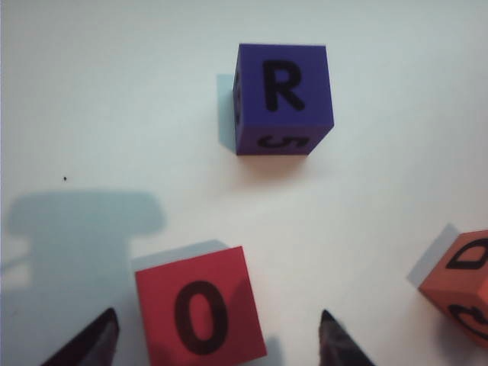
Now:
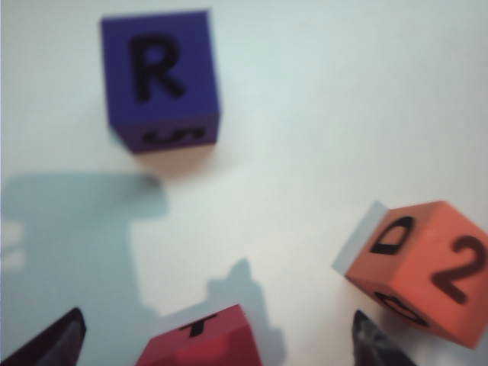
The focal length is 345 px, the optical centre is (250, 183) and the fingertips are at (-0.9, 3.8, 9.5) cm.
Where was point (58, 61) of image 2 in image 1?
[185, 70]
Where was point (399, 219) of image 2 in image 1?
[475, 241]
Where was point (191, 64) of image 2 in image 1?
[313, 86]
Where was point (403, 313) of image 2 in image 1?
[477, 329]
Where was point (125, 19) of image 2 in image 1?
[262, 45]
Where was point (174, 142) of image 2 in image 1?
[279, 148]
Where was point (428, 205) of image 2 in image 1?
out of view
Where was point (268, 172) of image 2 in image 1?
[353, 185]
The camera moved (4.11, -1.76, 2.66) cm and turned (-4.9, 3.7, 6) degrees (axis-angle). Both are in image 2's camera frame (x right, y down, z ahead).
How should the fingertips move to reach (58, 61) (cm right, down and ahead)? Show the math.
Match in image 1: (185, 70)
Lens distortion: small
Without the rotation = (185, 70) rotated by (4.9, -3.7, -6) degrees = (145, 43)
Disparity in x = 145 − 58 = 87 px
Pixels from centre = 145 − 250 = -105 px
Depth = (focal length × move right − pixels from centre × move ahead) ÷ disparity = (345 × 4.11 − (-105) × 2.66) ÷ 87 = (1417.95 − (-279.3)) ÷ 87 = 1697.25 ÷ 87 = 19.5 cm
Right of the camera = (x − centre x) × depth ÷ focal length = (58 − 250) × 19.5 ÷ 345 = -10.9 cm
Down from the camera = (y − centre y) × depth ÷ focal length = (61 − 183) × 19.5 ÷ 345 = -6.9 cm
Offset = (right, down, depth) − fingertips = (-10.9, -6.9, 19.5) − (-0.9, 3.8, 9.5) = (-10.0, -10.7, 10.0) cm
Would the fingertips close on that exact spot? no
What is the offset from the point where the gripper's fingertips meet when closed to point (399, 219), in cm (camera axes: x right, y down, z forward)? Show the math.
Match in image 1: (475, 241)
Lens distortion: small
Without the rotation = (475, 241) rotated by (4.9, -3.7, -6) degrees = (446, 188)
Disparity in x = 446 − 399 = 47 px
Pixels from centre = 446 − 250 = 196 px
Depth = (focal length × move right − pixels from centre × move ahead) ÷ disparity = (345 × 4.11 − 196 × 2.66) ÷ 47 = (1417.95 − 521.36) ÷ 47 = 896.59 ÷ 47 = 19.1 cm
Right of the camera = (x − centre x) × depth ÷ focal length = (399 − 250) × 19.1 ÷ 345 = 8.2 cm
Down from the camera = (y − centre y) × depth ÷ focal length = (219 − 183) × 19.1 ÷ 345 = 2.0 cm
Offset = (right, down, depth) − fingertips = (8.2, 2.0, 19.1) − (-0.9, 3.8, 9.5) = (9.1, -1.8, 9.6) cm
Would the fingertips close on that exact spot? no
